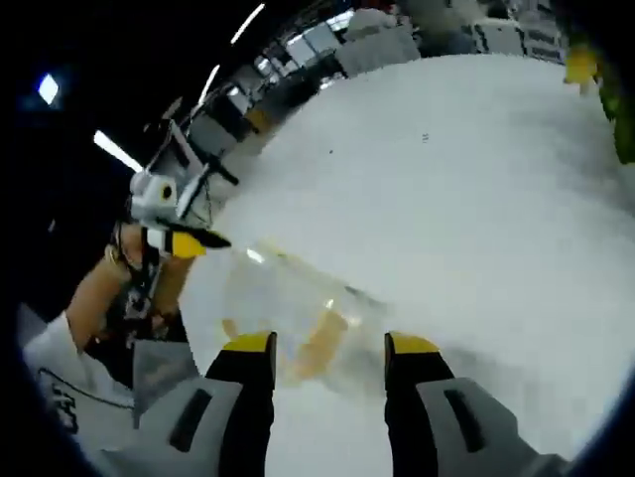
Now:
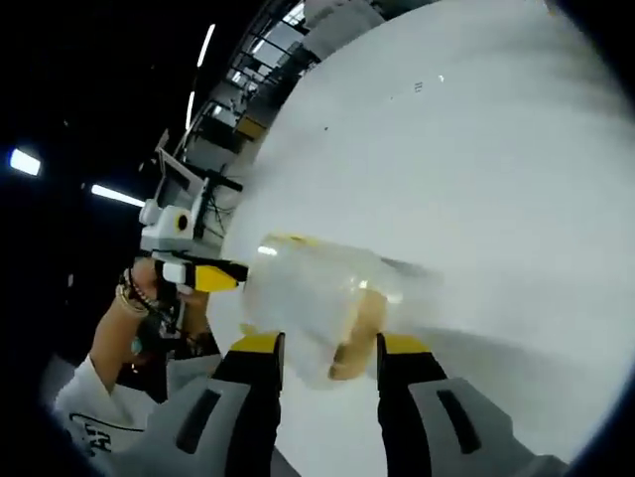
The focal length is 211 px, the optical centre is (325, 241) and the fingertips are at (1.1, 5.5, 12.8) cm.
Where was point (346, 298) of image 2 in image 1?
[314, 313]
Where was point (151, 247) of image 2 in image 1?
[139, 216]
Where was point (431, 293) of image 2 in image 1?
[384, 322]
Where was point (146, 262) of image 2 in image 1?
[134, 228]
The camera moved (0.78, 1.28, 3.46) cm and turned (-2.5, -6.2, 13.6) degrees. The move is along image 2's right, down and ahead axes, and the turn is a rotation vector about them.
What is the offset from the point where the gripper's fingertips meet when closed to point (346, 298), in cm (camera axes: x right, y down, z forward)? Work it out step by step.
Same point in image 1: (314, 313)
Lens distortion: small
Without the rotation = (314, 313) rotated by (2.5, 6.2, -13.6) degrees = (353, 301)
Disparity in x = 353 - 346 = 7 px, too small to triangulate
Depth ~ 12.9 cm
Right of the camera = (x - centre x) * depth / focal length = (346 - 325) * 12.9 / 211 = 1.3 cm
Down from the camera = (y - centre y) * depth / focal length = (298 - 241) * 12.9 / 211 = 3.5 cm
Offset = (right, down, depth) - fingertips = (1.3, 3.5, 12.9) - (1.1, 5.5, 12.8) = (0.2, -2.0, 0.1) cm
Between the fingers? no
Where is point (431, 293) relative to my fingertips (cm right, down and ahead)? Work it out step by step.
Same point in image 1: (384, 322)
Lens distortion: too large to triangulate
Depth ~ 15.5 cm
Right of the camera ~ 8.8 cm
Down from the camera ~ 4.3 cm
Offset = (right, down, depth) - fingertips = (8.8, 4.3, 15.5) - (1.1, 5.5, 12.8) = (7.7, -1.2, 2.7) cm
Between the fingers? no
